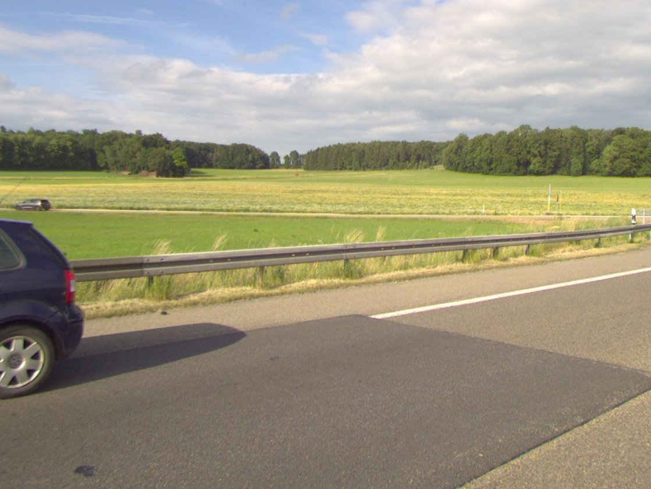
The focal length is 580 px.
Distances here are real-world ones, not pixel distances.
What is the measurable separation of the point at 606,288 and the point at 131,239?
113ft

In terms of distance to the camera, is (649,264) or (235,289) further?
(649,264)

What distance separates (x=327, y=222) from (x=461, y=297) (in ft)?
161

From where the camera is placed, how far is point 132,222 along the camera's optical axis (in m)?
57.5

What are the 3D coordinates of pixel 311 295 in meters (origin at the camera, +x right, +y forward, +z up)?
(-0.22, 9.71, -0.81)

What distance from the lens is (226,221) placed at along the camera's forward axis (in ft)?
199

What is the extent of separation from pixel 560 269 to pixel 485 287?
13.0 ft

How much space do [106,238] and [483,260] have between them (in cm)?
3245

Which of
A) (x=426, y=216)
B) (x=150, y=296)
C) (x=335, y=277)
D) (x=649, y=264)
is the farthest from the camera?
(x=426, y=216)

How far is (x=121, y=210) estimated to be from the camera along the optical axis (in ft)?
253

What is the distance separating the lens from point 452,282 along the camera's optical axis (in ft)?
36.6

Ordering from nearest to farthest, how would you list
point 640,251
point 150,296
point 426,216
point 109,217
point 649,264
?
1. point 150,296
2. point 649,264
3. point 640,251
4. point 426,216
5. point 109,217

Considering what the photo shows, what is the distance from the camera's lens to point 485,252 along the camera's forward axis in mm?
14983

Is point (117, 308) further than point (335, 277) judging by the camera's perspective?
No

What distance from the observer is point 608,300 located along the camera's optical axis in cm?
892

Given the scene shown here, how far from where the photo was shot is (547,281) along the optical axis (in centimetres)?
1138

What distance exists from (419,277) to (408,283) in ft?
3.03

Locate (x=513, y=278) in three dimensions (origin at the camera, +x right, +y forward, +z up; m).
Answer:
(3.90, 11.79, -0.68)

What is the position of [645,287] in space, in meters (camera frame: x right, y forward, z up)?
(5.88, 10.31, -0.77)

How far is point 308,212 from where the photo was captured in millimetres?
68471

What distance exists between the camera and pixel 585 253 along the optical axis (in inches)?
663

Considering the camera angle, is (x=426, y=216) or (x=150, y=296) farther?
(x=426, y=216)

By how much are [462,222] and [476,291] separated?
162 ft
